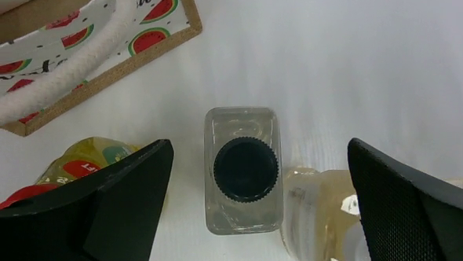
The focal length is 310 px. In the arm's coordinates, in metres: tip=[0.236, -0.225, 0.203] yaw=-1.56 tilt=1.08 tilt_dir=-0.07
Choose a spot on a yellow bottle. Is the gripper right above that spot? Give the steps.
Yellow bottle: at (83, 163)
Spot straight below the gripper: (254, 148)
Gap right in the picture: about -0.097 m
Gap up in the picture: about -0.008 m
Picture right, in the arm's axes = (cos(yaw), sin(yaw)) = (cos(-1.56), sin(-1.56)) = (0.011, -1.000)
Picture up, in the arm's axes = (-sin(yaw), cos(yaw)) = (1.000, 0.011)
Move = gap right * picture right + gap up * picture up = -0.097 * (0.011, -1.000) + (-0.008) * (1.000, 0.011) = (-0.009, 0.097) m
Target = tip + move = (0.236, -0.225) + (-0.009, 0.097) = (0.227, -0.128) m
Length of the move = sqrt((-0.009)^2 + 0.097^2) = 0.097 m
Lined up (within 0.02 m)? 0.097 >= 0.02, so no
